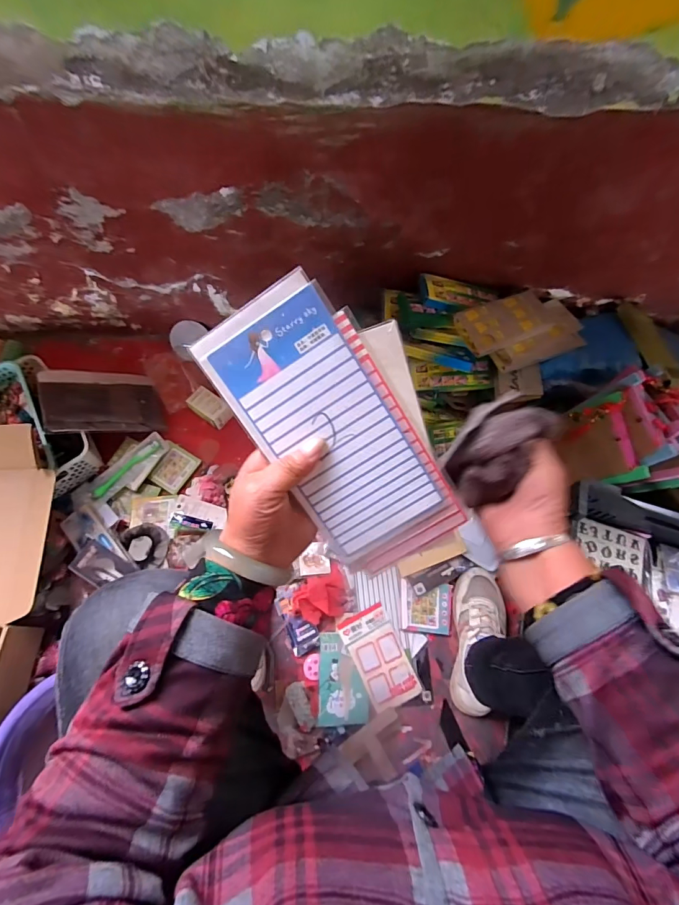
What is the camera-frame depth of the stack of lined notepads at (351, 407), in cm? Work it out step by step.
Opposite edges: (246, 303), (422, 549)
Real size across the line of sight ~ 22.6 cm
Size in pixels = sqrt((422 - 246)**2 + (549 - 303)**2) = 302 px
Focal length ~ 400 px
Depth = focal length * real size / size in pixels = 400 * 22.6 / 302 = 29.9 cm
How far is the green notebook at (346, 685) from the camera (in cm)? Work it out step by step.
Opposite edges: (336, 632), (333, 728)
Real size across the line of sight ~ 16.9 cm
Size in pixels = sqrt((336 - 333)**2 + (728 - 632)**2) = 96 px
Depth = focal length * real size / size in pixels = 400 * 16.9 / 96 = 70.4 cm
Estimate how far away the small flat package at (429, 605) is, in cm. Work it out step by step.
Opposite edges: (442, 584), (442, 636)
Real size across the line of sight ~ 9.7 cm
Size in pixels = 636 - 584 = 52 px
Depth = focal length * real size / size in pixels = 400 * 9.7 / 52 = 74.6 cm
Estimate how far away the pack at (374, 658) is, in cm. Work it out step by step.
Opposite edges: (357, 613), (401, 705)
Real size across the line of sight ~ 18.6 cm
Size in pixels = sqrt((401 - 357)**2 + (705 - 613)**2) = 102 px
Depth = focal length * real size / size in pixels = 400 * 18.6 / 102 = 72.9 cm
